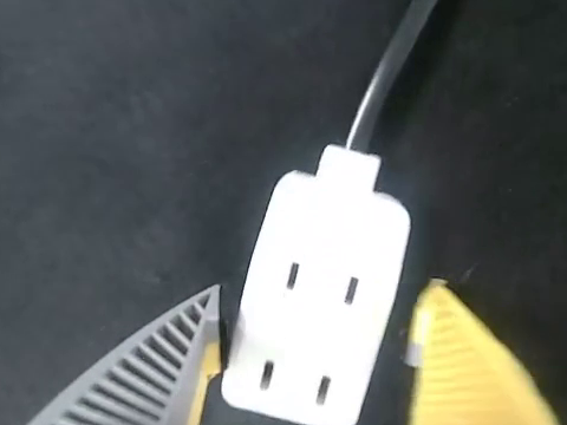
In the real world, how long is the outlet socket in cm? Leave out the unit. 5.6
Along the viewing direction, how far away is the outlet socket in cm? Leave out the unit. 10.6
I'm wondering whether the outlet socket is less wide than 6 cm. yes
